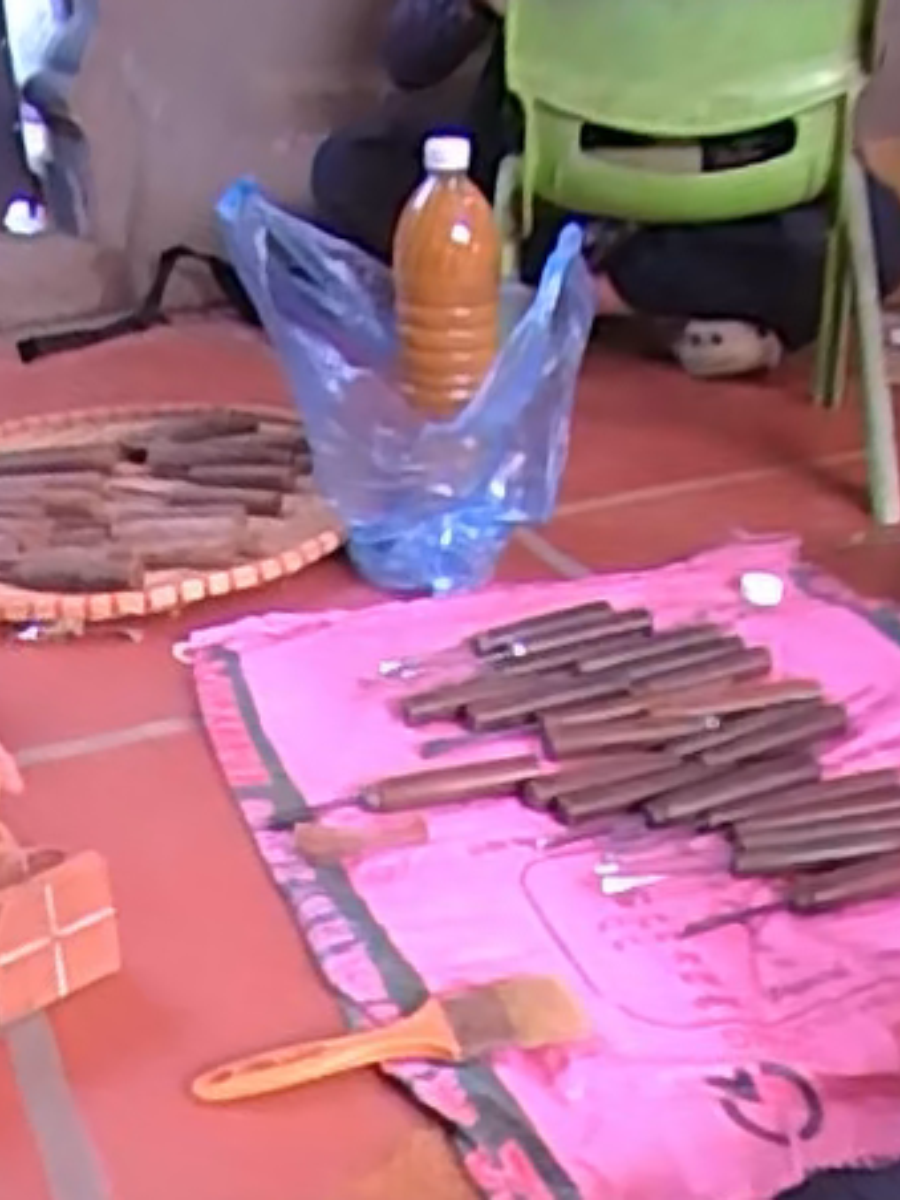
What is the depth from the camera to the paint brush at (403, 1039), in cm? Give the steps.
Edge pixels: (190, 1081), (583, 1012)
Real size parallel to the image plane: about 18.4 cm
Apparent size = sqrt((583 - 190)^2 + (1081 - 1012)^2) = 399 px
Focal length: about 1600 px
Depth = focal length * real size / apparent size = 1600 * 18.4 / 399 = 73.8 cm
